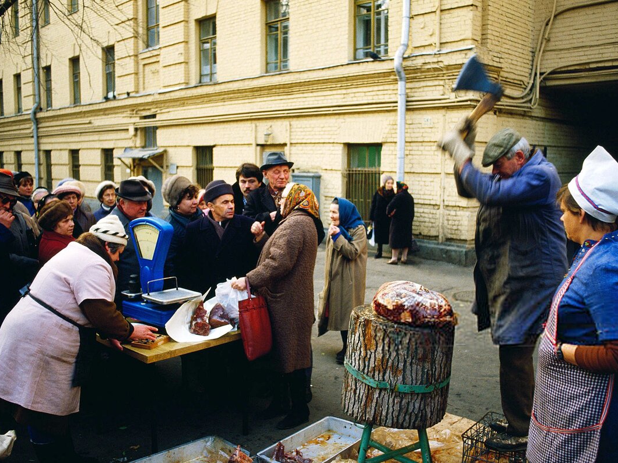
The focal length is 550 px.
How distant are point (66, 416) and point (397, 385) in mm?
1965

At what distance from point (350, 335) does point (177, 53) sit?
47.3 ft

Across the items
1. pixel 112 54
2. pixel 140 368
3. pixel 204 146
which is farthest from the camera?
pixel 112 54

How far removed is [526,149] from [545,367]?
1149mm

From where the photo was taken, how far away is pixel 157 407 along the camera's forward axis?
467cm

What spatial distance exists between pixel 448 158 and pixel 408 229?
1.54 metres

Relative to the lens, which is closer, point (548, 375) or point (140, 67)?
point (548, 375)

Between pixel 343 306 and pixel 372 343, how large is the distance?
7.89 feet

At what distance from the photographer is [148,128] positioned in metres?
17.7

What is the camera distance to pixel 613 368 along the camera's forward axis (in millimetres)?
2203

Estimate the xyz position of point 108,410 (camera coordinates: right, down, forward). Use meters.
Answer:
(-1.68, 1.50, 4.58)

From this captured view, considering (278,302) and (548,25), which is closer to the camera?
(278,302)

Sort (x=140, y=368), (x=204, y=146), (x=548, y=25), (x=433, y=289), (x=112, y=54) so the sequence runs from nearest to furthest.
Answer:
(x=140, y=368) → (x=433, y=289) → (x=548, y=25) → (x=204, y=146) → (x=112, y=54)

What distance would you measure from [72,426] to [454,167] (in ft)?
11.7

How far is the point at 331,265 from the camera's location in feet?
18.0

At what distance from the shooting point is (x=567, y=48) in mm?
10633

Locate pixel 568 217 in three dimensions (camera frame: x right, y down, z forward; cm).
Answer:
(114, -6, 243)

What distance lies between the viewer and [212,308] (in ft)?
13.0

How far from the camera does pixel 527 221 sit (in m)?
2.90

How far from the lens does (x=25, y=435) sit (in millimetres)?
4165

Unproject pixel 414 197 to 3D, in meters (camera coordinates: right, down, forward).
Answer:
(2.14, -0.70, 11.14)

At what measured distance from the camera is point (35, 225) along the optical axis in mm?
5835

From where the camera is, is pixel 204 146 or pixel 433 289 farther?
pixel 204 146
